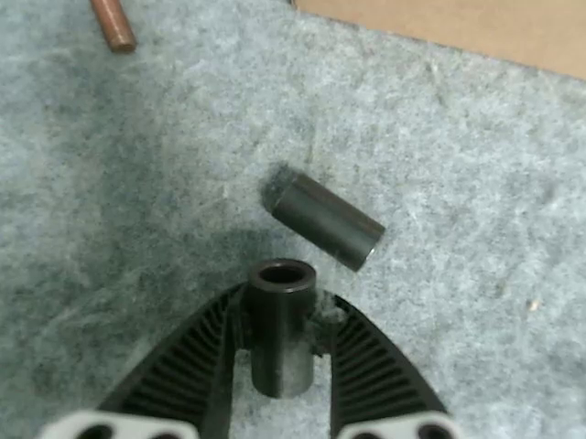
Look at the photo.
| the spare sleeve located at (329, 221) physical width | 16 mm |
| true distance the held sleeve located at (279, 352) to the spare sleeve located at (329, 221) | 41 mm |
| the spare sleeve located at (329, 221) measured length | 33 mm |
